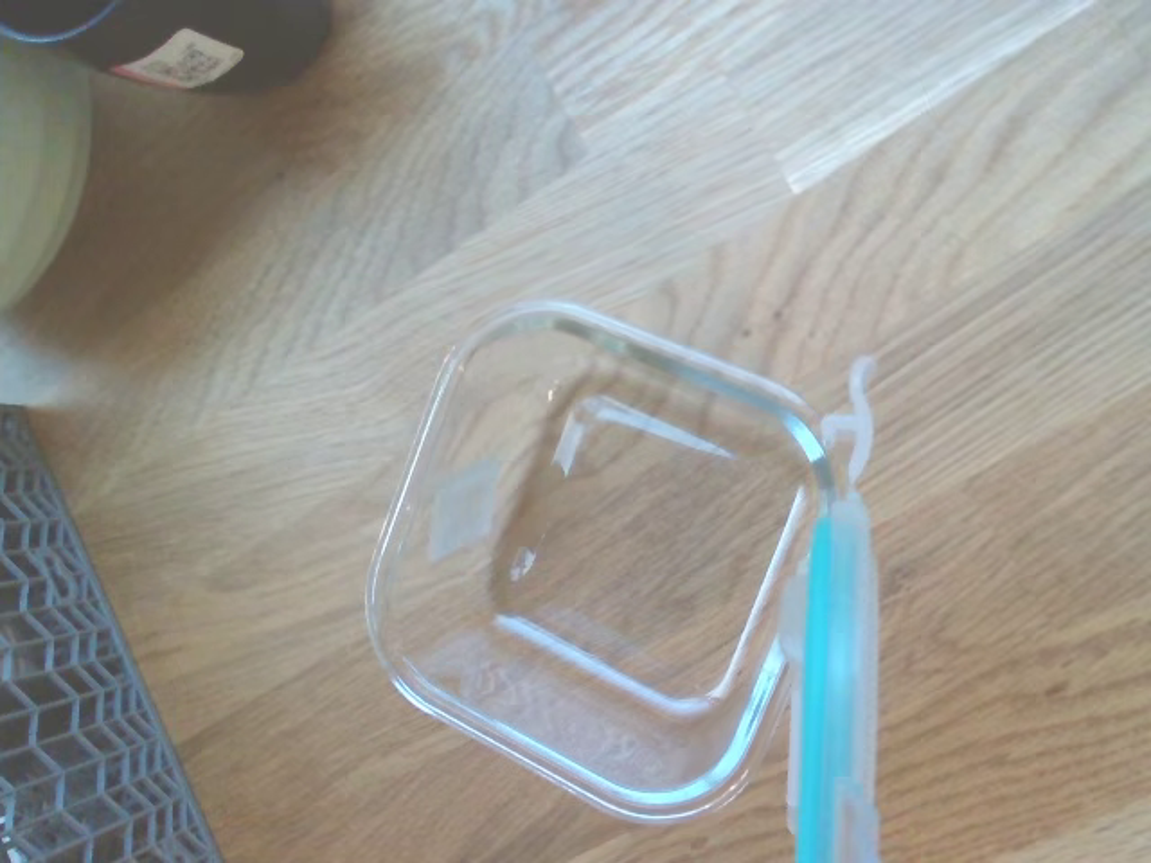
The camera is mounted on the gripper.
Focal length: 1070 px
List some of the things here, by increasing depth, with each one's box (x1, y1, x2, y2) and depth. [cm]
1. clear plastic lid: [369, 304, 836, 820]; 36.4 cm
2. gray metal basket: [0, 406, 219, 863]; 38.8 cm

